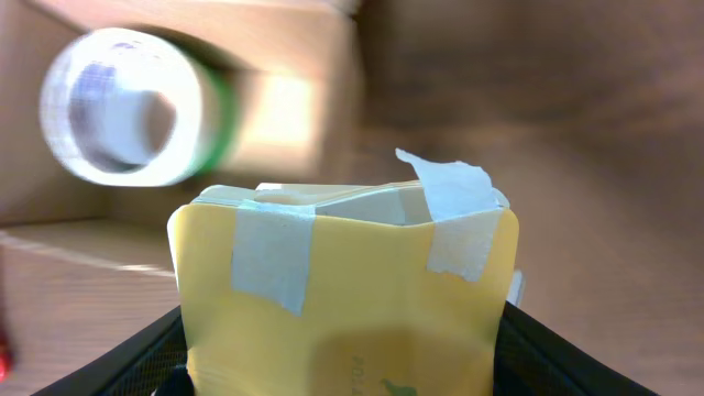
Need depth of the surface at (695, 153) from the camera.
24.1 cm

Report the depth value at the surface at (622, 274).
24.5 cm

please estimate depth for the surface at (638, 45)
24.7 cm

